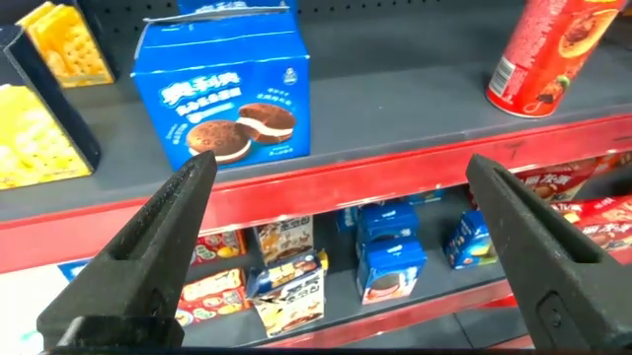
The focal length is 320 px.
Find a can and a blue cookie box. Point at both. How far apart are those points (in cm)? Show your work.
Can: pixel (563, 25), depth ≈ 25.0 cm
Blue cookie box: pixel (389, 218), depth ≈ 54.2 cm
Difference in the image plane ≈ 19.7 cm
Depth difference = 54.2 - 25.0 = 29.2 cm
Distance = sqrt(difference in the image plane^2 + depth difference^2) = sqrt(19.7^2 + 29.2^2) = 35.2 cm
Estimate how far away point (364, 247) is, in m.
0.53
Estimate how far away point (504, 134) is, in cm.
29.3
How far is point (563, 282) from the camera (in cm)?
7.5
